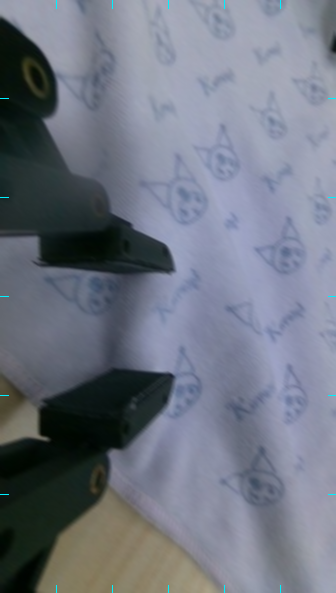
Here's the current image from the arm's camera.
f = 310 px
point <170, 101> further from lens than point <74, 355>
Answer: Yep
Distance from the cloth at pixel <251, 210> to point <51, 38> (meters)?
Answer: About 0.122 m
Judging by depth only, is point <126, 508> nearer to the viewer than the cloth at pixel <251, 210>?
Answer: Yep
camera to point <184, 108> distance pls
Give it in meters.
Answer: About 0.166 m
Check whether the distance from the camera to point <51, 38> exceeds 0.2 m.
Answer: Nope
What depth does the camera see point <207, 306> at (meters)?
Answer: About 0.142 m
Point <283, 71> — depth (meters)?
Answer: About 0.206 m
